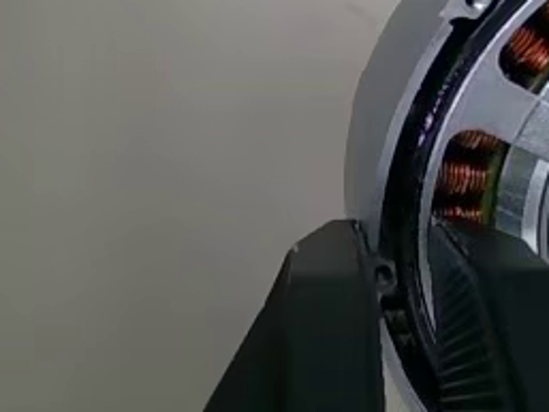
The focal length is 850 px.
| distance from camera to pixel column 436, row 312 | 0.082 meters |
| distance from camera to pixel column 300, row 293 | 0.076 meters |
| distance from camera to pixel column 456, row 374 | 0.078 meters |
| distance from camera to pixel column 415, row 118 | 0.093 meters |
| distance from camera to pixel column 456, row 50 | 0.091 meters |
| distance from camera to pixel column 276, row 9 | 0.146 meters |
